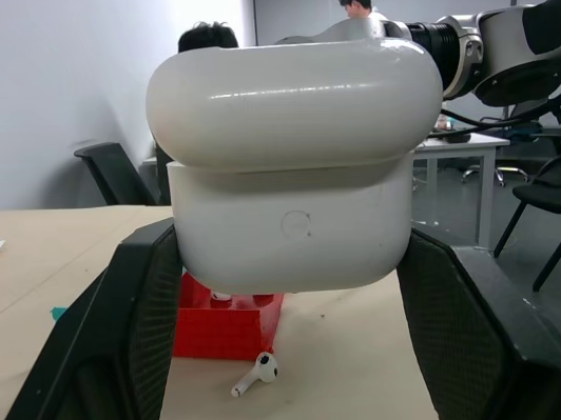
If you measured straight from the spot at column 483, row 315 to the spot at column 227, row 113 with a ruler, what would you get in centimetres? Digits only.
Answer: 5.1
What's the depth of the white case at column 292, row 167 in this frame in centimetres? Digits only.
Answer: 7.7
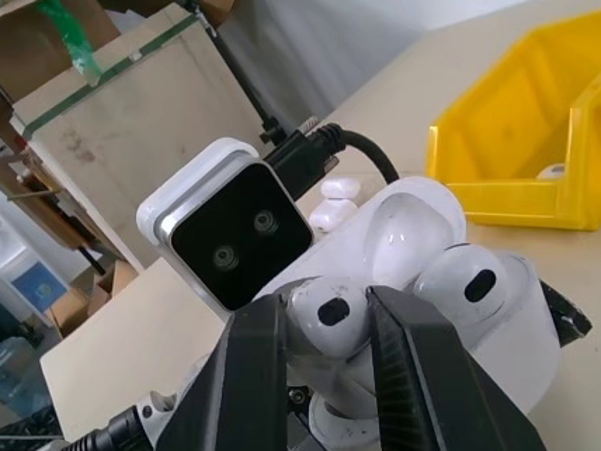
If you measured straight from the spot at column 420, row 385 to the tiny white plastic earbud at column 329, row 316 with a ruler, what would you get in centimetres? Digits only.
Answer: 3.4
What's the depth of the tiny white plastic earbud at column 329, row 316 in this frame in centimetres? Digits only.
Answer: 10.0
